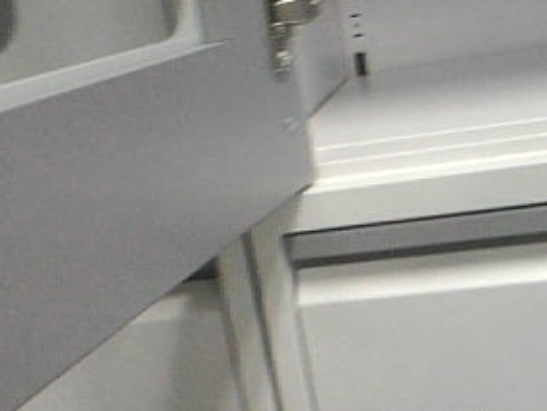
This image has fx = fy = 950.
So how far away from us is the point at (261, 98) in this picture in inches? 19.5
Distance of the point at (338, 262) from the lens in inches? 22.3
The point at (106, 212) or the point at (415, 267): which one is farther away from the camera? point at (415, 267)
Determine the distance from the point at (338, 262) to the point at (476, 171). Report lengths in inches. 4.0
